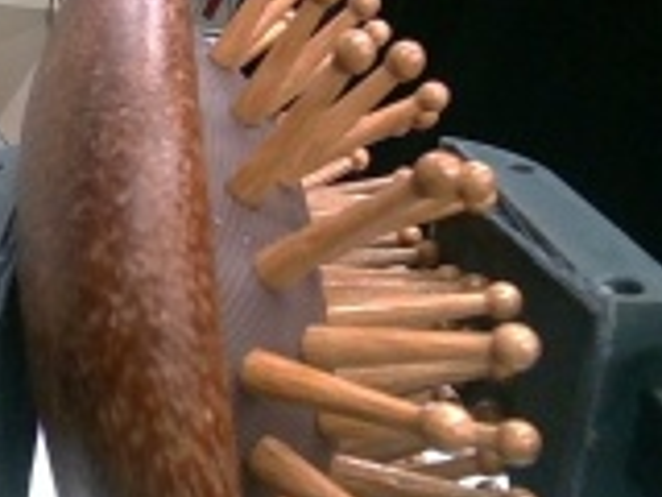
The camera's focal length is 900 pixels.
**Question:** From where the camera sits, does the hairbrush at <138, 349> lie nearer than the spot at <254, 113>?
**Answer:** Yes

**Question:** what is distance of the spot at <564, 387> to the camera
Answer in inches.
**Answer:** 3.6 in

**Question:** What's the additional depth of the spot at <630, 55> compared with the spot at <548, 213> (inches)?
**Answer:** 48.5 in

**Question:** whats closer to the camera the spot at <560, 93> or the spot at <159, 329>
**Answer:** The spot at <159, 329>

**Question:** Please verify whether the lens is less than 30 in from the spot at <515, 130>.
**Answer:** No

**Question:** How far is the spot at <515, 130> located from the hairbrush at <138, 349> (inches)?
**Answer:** 56.5 in

